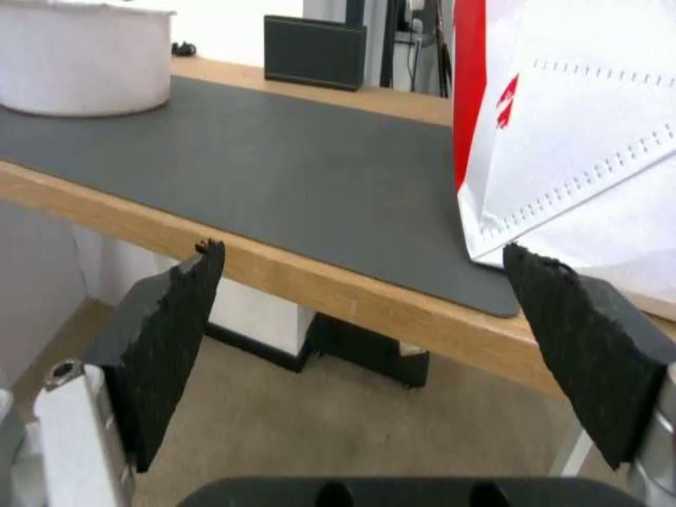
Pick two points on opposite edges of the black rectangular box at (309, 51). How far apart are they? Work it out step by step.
True size ≈ 21.4 cm
Edge pixels: (264, 47), (364, 58)
Apparent size = √((364 - 264)² + (58 - 47)²) = 101 px
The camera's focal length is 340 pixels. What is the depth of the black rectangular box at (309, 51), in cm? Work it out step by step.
Depth = focal length × true size / apparent size = 340 × 21.4 / 101 = 72.0 cm
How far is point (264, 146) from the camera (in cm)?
41.5
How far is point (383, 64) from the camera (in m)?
1.47
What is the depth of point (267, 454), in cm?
109.3
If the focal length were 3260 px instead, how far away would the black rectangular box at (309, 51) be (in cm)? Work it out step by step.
Depth = focal length × true size / apparent size = 3260 × 21.4 / 101 = 690.7 cm
